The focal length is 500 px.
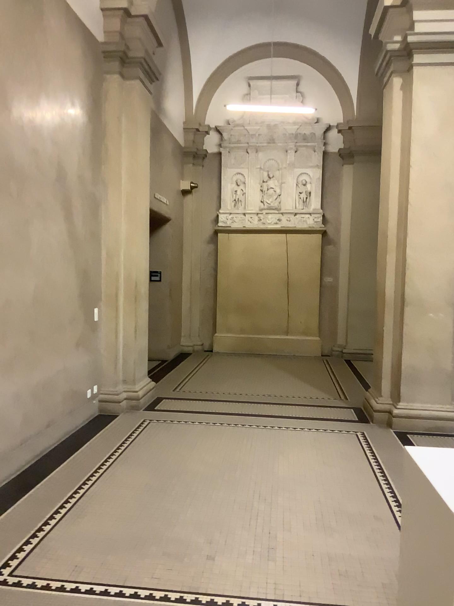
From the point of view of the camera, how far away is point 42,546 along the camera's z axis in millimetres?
2957

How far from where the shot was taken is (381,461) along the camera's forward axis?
437cm

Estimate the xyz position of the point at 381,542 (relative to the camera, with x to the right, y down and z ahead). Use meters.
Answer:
(0.95, 1.51, 3.09)

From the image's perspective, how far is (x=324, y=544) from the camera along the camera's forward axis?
3043 millimetres

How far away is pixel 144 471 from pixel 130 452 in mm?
450

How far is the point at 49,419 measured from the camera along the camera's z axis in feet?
15.4

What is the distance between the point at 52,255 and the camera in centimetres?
462

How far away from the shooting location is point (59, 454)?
4.35m

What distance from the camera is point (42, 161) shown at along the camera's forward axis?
443cm

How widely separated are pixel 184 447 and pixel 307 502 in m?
1.40

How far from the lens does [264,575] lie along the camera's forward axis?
2732 mm

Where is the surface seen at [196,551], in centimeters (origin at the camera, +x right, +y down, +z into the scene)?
(-17, 149, 294)

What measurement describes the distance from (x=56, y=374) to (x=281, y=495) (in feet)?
7.95

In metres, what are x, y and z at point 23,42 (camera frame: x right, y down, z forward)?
(-1.62, -2.03, 4.02)

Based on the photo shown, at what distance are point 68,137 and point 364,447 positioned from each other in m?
4.16

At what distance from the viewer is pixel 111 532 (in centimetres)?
311
